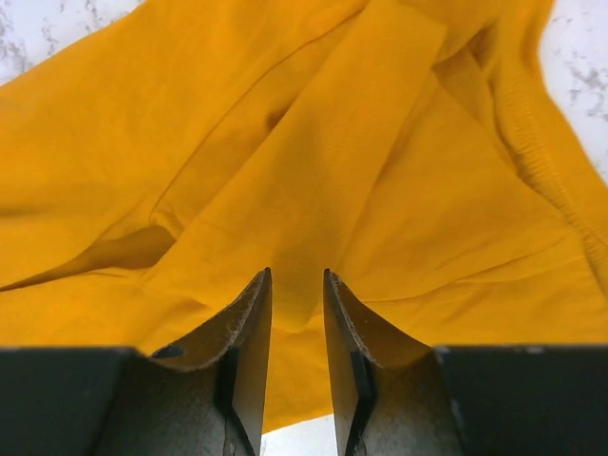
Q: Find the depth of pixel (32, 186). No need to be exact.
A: 19 cm
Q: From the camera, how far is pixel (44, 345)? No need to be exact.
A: 20 cm
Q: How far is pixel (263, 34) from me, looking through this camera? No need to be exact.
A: 18 cm
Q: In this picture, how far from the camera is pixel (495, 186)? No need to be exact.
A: 17 cm
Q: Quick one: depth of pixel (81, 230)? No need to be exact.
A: 19 cm
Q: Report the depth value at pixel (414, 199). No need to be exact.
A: 17 cm
